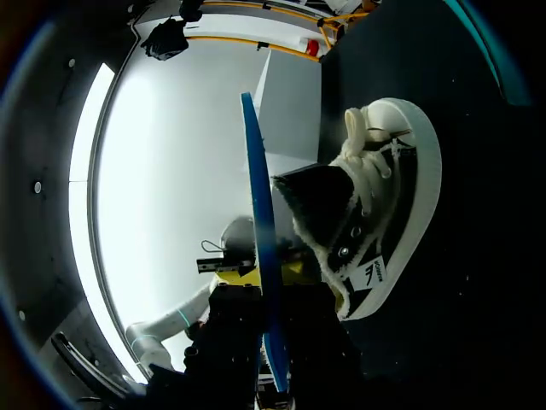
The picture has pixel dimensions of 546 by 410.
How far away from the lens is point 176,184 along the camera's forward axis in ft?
4.87

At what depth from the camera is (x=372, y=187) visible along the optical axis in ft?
0.41

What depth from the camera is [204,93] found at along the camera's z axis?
4.566ft

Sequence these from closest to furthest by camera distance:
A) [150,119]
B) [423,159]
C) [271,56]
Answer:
1. [423,159]
2. [271,56]
3. [150,119]

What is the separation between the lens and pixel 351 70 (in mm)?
248

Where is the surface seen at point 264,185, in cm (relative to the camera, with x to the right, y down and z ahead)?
(-0.4, -0.8, 9.1)

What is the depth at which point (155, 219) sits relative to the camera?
1475 mm

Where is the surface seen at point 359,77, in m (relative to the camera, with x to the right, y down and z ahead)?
(0.150, -0.216, 0.230)

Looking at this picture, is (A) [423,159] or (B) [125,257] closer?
(A) [423,159]

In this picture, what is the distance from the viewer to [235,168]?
1578 millimetres

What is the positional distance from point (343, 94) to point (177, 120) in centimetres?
161.3

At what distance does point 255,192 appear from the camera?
0.09 metres

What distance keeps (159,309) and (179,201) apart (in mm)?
1256

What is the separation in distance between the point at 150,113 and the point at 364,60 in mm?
1870

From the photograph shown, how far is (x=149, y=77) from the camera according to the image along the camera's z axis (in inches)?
48.75

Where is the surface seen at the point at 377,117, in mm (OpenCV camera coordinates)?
(97, -78, 133)

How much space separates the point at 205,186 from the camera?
1.54m

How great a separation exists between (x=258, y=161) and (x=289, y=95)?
1.118ft

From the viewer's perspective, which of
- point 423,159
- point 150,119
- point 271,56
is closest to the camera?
point 423,159

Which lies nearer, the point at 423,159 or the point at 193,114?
the point at 423,159

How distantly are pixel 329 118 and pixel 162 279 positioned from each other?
196.3cm

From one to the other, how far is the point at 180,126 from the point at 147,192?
700mm

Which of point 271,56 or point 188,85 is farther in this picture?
point 188,85
